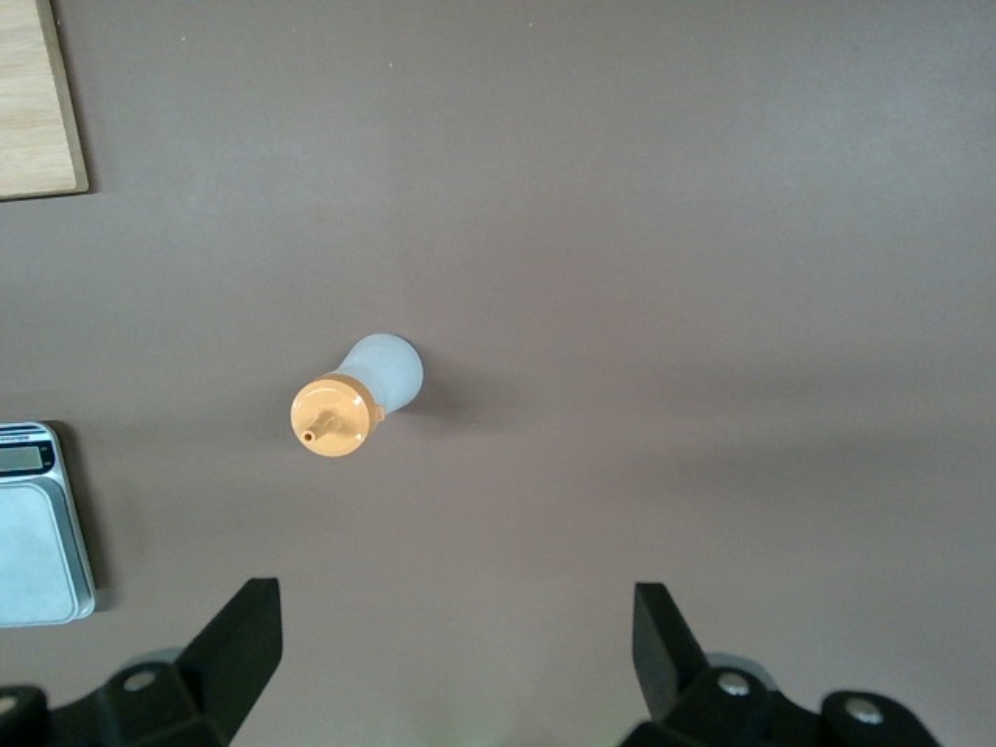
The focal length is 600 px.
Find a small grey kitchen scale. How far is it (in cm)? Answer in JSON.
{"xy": [47, 582], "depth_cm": 56.8}
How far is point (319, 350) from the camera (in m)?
0.546
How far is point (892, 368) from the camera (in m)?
0.528
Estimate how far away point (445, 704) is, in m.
0.620
